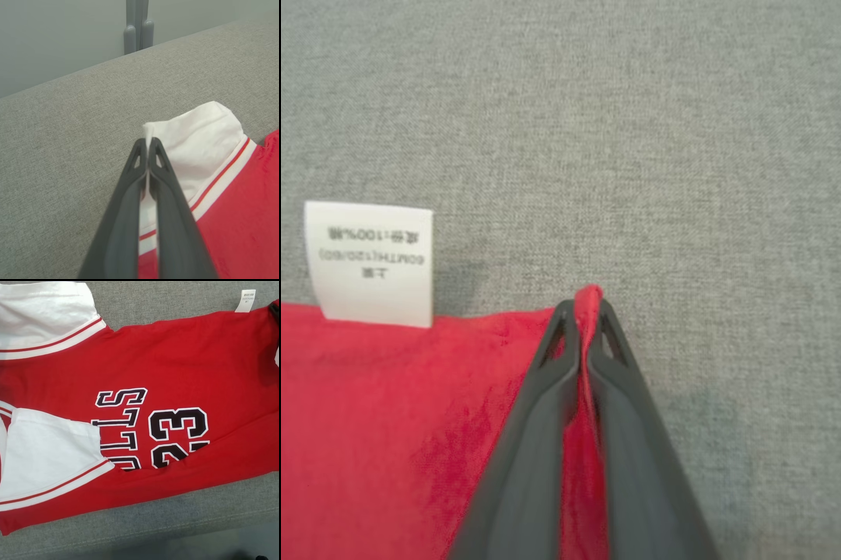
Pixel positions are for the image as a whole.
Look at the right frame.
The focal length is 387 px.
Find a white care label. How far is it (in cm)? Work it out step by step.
Pixel: (368, 262)
Edge pixels: (307, 259), (432, 268)
Apparent span = sqrt((432 - 307)**2 + (268 - 259)**2) = 125 px
Real span ~ 2.8 cm
Distance = focal length * real span / apparent span = 387 * 2.8 / 125 = 8.7 cm
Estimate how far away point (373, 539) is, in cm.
8.9
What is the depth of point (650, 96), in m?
0.134
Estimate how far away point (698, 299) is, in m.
0.108
